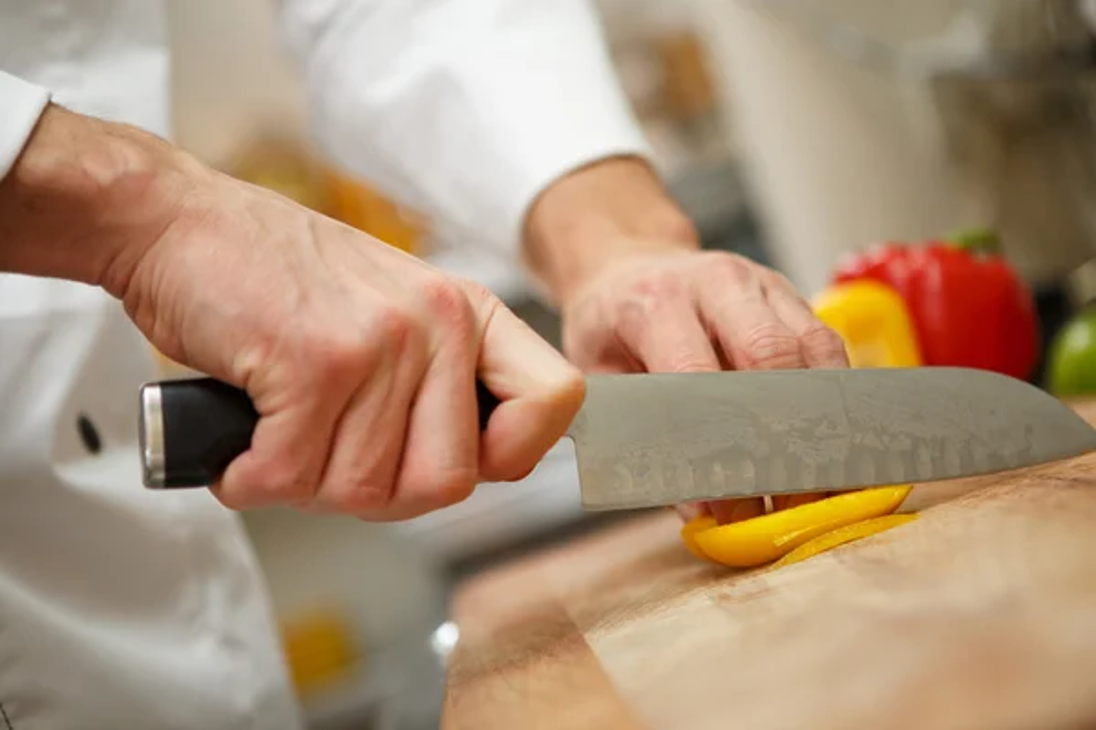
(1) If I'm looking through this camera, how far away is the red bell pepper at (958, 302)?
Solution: 81.1 centimeters
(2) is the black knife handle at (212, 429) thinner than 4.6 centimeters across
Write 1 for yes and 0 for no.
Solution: 1
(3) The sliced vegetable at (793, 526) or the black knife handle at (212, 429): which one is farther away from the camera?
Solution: the sliced vegetable
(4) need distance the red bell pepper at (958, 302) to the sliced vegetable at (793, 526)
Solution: 31.7 centimeters
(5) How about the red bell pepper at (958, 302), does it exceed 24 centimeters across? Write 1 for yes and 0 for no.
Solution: 0
